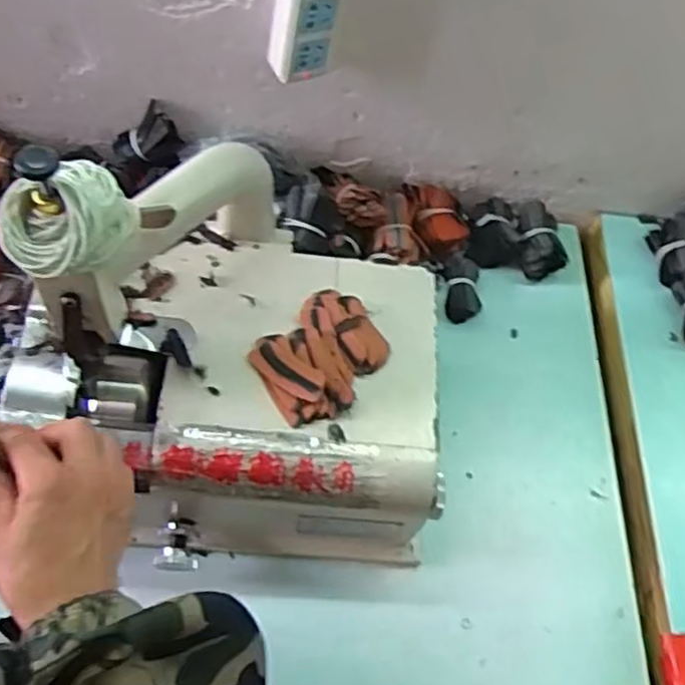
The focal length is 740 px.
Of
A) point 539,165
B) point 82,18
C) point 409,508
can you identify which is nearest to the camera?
point 409,508

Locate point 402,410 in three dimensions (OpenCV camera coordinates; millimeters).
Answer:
(49, 56, 605)

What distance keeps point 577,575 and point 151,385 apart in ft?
1.43

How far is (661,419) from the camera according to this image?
0.78m

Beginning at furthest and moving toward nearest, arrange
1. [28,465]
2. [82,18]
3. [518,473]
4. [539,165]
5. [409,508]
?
1. [539,165]
2. [518,473]
3. [82,18]
4. [409,508]
5. [28,465]

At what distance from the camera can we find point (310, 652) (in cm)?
63.6

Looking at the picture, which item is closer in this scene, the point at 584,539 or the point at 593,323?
the point at 584,539

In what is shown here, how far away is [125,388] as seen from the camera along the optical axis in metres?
0.60

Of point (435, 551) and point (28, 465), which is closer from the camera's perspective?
point (28, 465)

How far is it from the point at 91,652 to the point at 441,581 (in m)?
0.39

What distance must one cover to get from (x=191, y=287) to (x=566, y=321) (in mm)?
438

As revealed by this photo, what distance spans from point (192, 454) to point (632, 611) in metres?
0.44

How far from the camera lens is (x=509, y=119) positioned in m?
0.79

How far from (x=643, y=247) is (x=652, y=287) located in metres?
0.06

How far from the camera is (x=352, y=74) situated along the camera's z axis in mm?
724

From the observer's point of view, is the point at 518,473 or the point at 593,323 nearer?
the point at 518,473

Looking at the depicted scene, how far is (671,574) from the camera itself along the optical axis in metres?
0.70

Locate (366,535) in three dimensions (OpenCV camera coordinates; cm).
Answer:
(2.1, 17.0, 64.9)

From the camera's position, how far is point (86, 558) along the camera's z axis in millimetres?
414

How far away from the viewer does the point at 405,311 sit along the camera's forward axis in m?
0.65

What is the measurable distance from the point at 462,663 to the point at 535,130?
0.55 metres

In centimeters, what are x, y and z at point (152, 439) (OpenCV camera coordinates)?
(-14.5, 7.4, 56.2)

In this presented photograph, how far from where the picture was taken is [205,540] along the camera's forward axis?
658 millimetres
